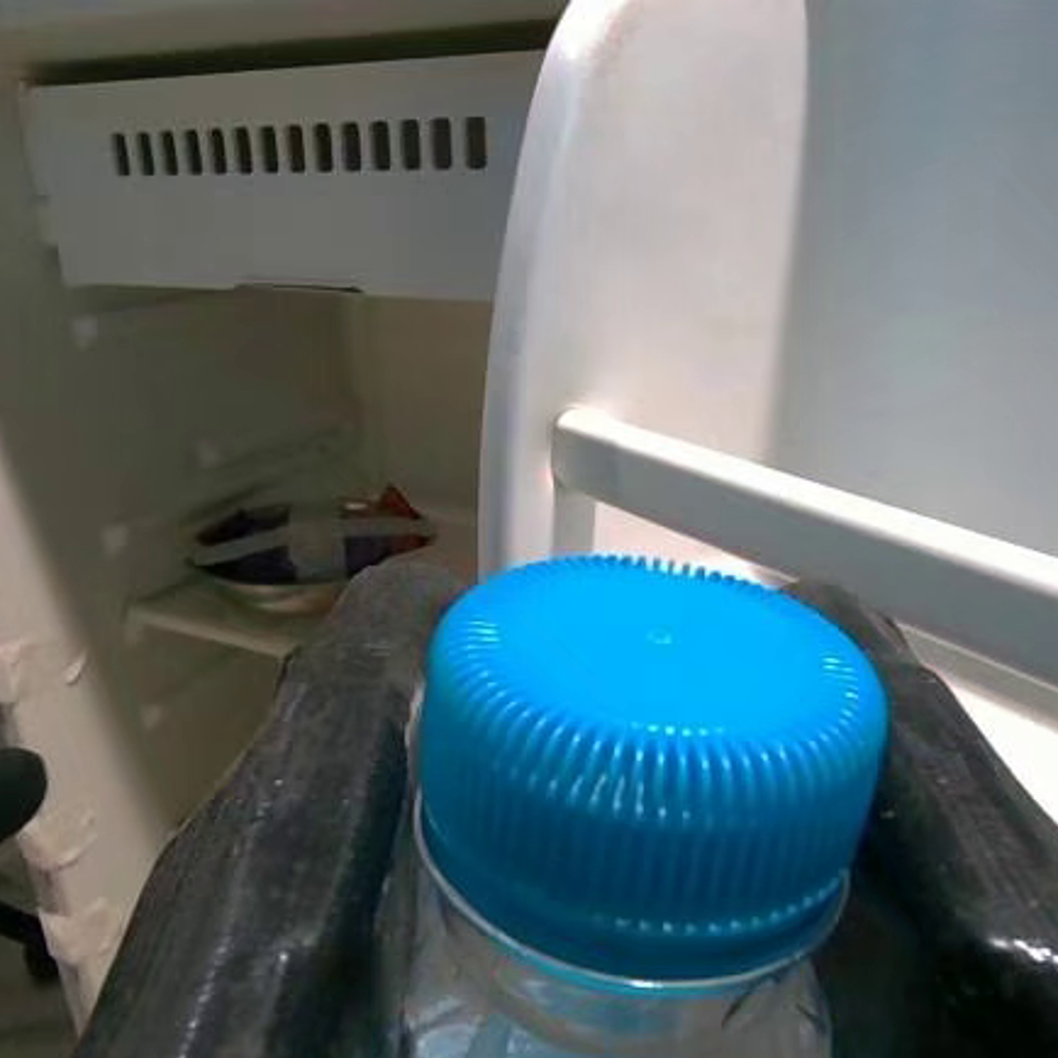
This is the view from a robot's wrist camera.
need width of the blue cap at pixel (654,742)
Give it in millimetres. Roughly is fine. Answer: Probably around 30 mm.
